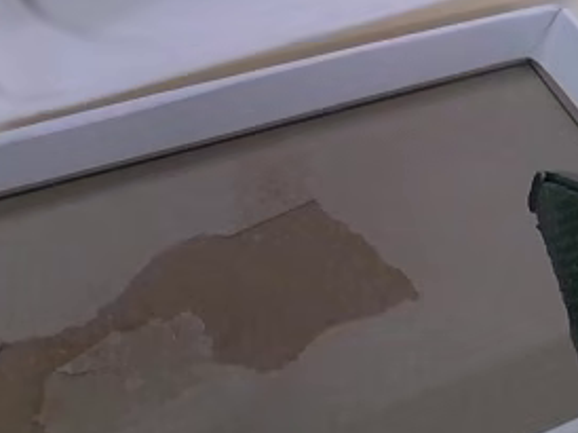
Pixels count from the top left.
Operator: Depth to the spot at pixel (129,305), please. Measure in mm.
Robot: 174
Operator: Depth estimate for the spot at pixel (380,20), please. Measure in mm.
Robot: 226
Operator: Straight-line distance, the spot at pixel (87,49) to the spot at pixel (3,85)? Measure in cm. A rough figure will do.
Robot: 2
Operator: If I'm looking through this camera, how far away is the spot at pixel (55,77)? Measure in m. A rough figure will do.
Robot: 0.20
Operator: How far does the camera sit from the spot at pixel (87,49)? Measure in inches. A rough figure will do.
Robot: 8
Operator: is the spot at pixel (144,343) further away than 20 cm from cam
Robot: no
